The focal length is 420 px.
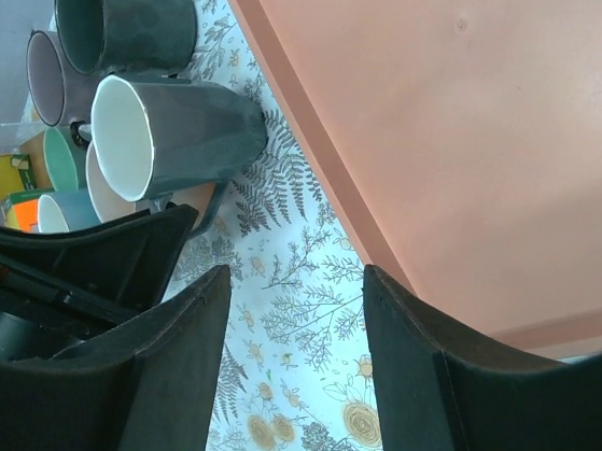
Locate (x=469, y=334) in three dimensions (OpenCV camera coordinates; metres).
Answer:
(0.035, 0.023, 0.088)

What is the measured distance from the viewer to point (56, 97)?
1.430ft

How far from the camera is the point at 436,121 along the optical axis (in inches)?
9.37

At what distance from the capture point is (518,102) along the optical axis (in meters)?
0.209

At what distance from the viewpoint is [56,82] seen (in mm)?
441

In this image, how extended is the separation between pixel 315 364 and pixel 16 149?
0.648 metres

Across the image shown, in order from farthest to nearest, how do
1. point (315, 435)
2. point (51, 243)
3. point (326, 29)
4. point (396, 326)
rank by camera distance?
point (315, 435)
point (326, 29)
point (51, 243)
point (396, 326)

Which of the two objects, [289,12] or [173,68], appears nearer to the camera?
[289,12]

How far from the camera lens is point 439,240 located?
0.832 ft

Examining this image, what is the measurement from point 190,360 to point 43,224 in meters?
0.411

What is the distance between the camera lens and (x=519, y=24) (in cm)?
20.1

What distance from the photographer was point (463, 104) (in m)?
0.226

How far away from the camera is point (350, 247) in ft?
1.039

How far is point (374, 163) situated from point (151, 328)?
0.678 ft

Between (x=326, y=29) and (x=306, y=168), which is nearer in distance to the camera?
(x=326, y=29)

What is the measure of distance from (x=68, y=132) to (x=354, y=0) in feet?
1.217

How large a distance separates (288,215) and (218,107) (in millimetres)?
104

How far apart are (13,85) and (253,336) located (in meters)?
0.587

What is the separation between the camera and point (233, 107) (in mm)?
314

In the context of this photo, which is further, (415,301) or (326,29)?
(326,29)

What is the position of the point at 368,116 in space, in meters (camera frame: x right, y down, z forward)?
(0.043, -0.068, 0.266)

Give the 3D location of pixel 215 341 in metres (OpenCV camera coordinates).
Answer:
(-0.025, 0.034, 0.125)

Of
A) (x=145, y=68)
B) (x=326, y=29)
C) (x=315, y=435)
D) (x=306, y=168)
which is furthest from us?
(x=315, y=435)
